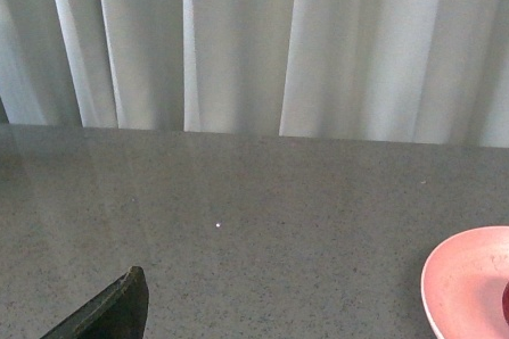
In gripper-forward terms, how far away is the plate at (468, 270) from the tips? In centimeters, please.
~28 centimeters.
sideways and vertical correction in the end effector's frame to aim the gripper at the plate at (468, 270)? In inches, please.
7 inches right, 9 inches down.
